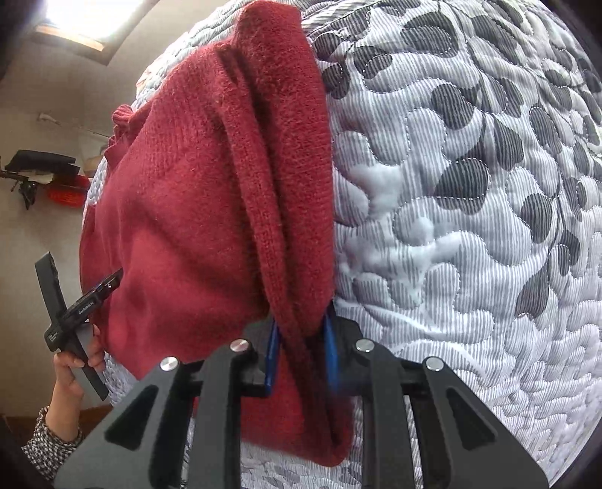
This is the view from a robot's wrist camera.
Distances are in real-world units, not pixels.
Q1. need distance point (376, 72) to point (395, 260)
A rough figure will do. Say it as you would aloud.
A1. eight centimetres

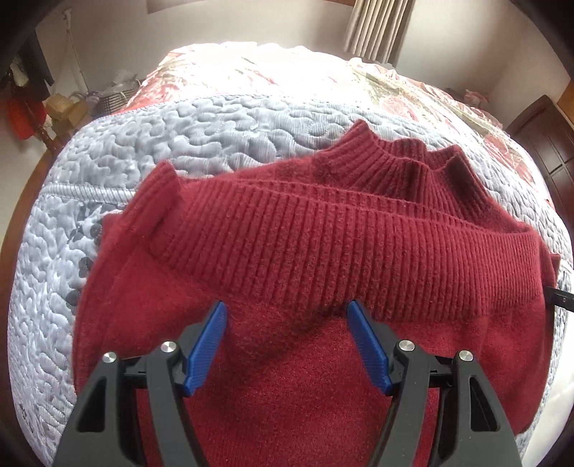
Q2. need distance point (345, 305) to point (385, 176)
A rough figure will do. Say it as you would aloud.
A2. ten centimetres

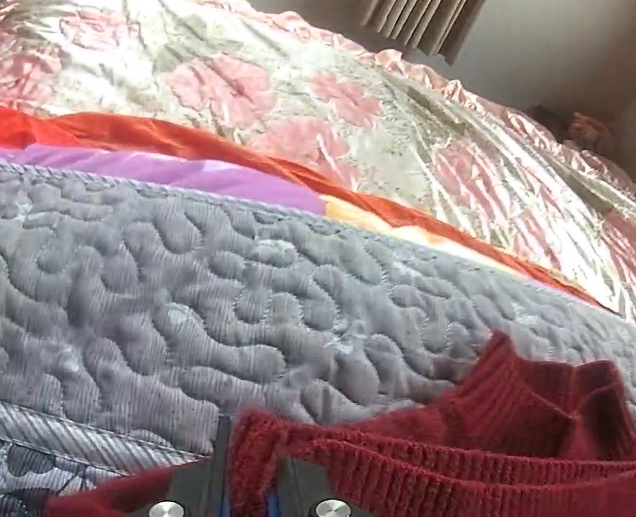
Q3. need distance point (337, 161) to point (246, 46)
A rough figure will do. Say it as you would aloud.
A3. thirty-four centimetres

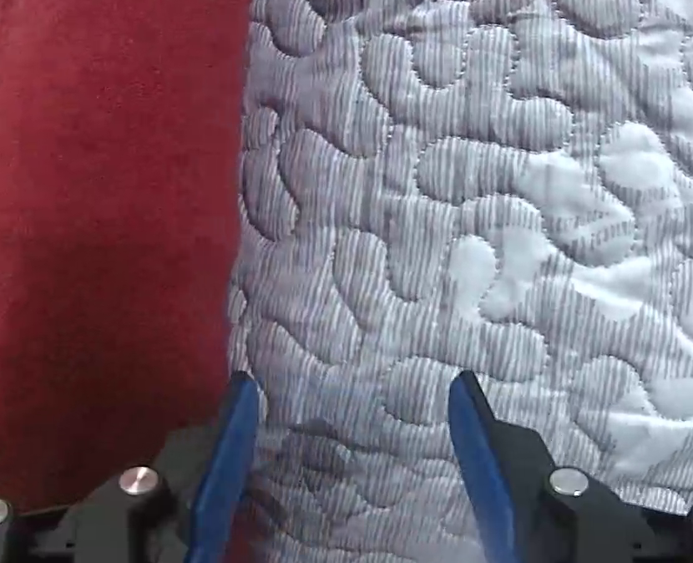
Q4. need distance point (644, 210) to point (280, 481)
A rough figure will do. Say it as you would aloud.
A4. twenty-eight centimetres

